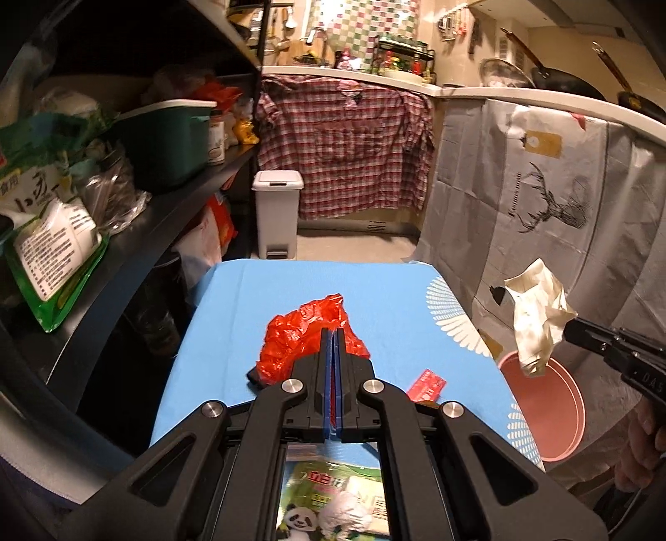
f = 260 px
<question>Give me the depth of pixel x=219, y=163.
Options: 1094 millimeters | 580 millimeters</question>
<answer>580 millimeters</answer>
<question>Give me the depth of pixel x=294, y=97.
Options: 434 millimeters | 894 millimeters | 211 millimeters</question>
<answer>894 millimeters</answer>
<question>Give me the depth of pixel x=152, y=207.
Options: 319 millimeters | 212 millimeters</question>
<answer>319 millimeters</answer>
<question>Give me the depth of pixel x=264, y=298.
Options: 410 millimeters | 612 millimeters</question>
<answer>410 millimeters</answer>
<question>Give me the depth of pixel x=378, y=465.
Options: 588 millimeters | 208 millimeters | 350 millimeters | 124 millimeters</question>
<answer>208 millimeters</answer>
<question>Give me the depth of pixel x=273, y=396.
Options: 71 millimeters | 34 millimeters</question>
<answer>71 millimeters</answer>
